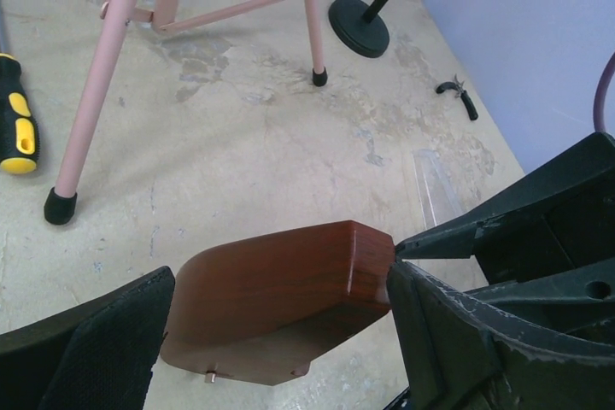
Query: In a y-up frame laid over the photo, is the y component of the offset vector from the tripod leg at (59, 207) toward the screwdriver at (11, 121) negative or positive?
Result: positive
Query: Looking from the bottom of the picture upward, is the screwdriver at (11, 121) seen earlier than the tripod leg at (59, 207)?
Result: no
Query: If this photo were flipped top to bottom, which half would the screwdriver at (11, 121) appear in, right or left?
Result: left
